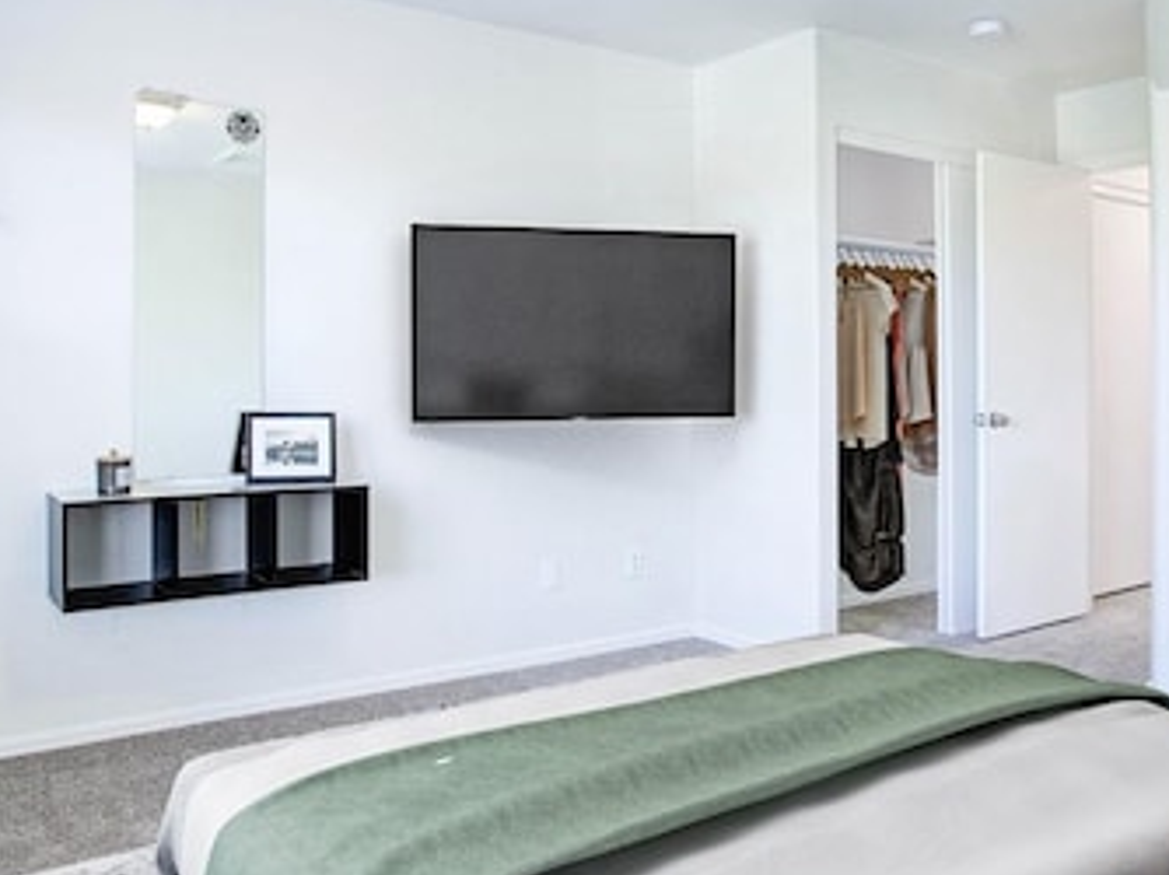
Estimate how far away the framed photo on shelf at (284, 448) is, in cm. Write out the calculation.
Endpoints: (234, 448), (336, 448)
Physical size ≈ 34.3 cm
Size in pixels = 336 - 234 = 102 px
Focal length ≈ 1090 px
Depth = focal length × physical size / size in pixels = 1090 × 34.3 / 102 = 366.5 cm
